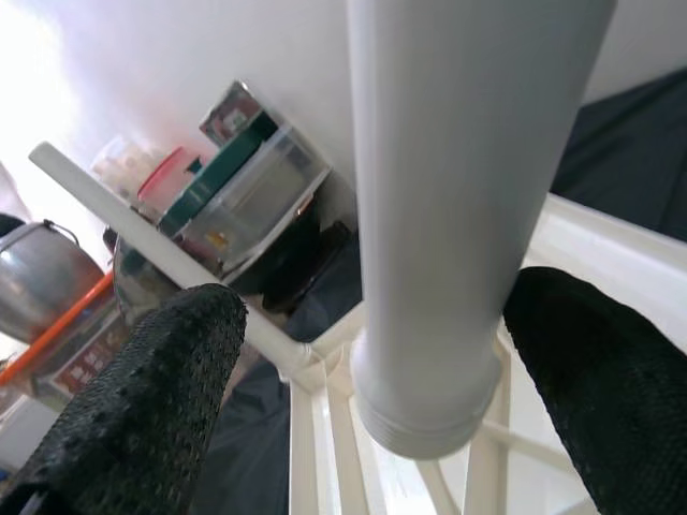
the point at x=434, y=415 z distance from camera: 11 centimeters
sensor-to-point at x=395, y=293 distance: 9 centimeters
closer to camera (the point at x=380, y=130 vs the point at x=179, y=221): the point at x=380, y=130
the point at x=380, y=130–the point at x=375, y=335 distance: 5 centimeters
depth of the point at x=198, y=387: 7 centimeters
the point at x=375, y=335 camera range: 10 centimeters
